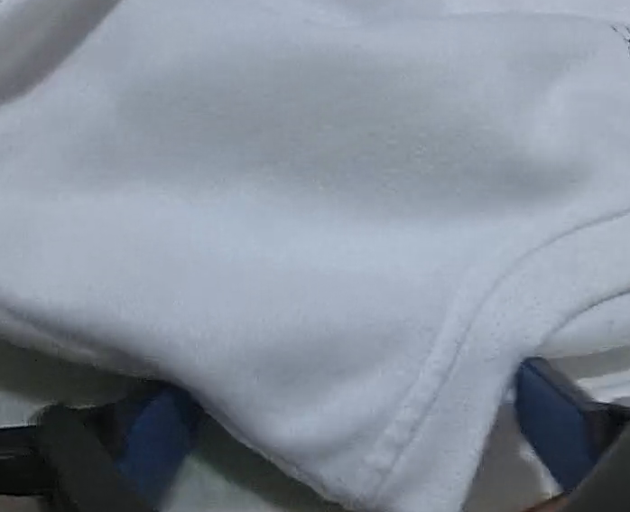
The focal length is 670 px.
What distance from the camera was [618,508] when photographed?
2.72 inches

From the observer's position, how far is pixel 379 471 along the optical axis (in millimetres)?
128

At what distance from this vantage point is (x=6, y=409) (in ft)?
0.469

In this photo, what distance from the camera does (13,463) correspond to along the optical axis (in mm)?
85

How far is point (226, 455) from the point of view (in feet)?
0.515
